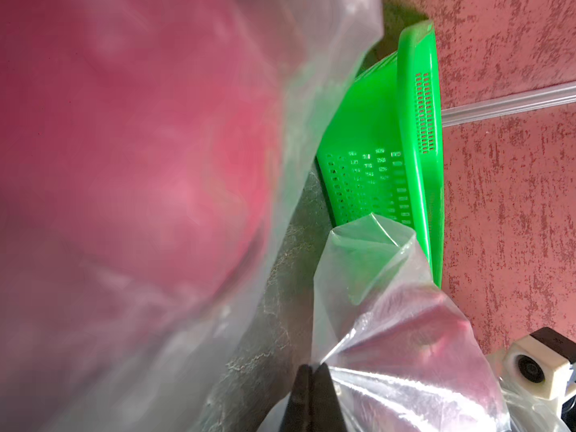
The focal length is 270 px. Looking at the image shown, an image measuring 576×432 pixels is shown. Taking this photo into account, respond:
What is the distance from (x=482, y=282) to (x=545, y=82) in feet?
1.47

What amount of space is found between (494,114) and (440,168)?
301 mm

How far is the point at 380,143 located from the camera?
0.20m

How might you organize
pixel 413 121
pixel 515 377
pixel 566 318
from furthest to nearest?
pixel 566 318, pixel 515 377, pixel 413 121

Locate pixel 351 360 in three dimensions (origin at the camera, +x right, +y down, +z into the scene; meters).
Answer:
(0.025, 0.053, 0.102)

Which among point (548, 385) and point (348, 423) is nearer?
point (348, 423)

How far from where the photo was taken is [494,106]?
0.63 meters

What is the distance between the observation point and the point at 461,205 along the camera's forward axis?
2.213 ft

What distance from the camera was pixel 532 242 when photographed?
23.13 inches

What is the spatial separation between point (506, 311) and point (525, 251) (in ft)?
0.47

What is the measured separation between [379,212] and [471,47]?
0.42m

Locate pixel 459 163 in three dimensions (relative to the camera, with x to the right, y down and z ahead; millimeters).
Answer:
(460, -130, 684)

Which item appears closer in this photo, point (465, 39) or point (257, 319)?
point (257, 319)

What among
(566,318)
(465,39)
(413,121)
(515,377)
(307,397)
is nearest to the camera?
(307,397)

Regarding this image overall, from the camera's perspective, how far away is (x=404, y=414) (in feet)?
0.33

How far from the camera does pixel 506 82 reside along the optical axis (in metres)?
0.55

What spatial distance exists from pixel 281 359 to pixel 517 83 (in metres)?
0.72

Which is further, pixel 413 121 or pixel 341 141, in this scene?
pixel 341 141

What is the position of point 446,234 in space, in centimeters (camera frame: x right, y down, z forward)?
(42.8, 4.6, 69.2)

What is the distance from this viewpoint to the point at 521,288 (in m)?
0.59

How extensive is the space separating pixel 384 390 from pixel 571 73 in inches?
30.31

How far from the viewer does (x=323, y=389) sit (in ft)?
0.25

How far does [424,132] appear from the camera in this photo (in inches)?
19.28
